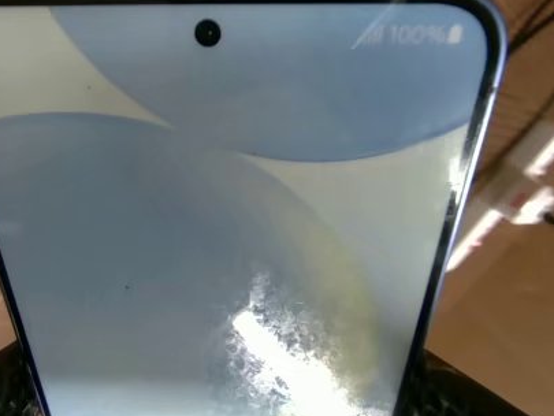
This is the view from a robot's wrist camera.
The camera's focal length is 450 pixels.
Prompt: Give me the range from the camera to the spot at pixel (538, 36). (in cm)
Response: 37 centimeters.

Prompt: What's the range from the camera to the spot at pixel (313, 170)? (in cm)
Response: The spot at pixel (313, 170) sits about 7 centimeters away.

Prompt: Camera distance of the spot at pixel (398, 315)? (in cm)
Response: The depth is 8 centimeters.

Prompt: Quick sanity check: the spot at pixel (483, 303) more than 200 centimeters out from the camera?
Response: No.

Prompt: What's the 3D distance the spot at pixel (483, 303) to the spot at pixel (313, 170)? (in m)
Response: 0.98 meters or so.

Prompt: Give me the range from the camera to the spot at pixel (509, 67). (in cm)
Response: It's about 37 centimeters away.

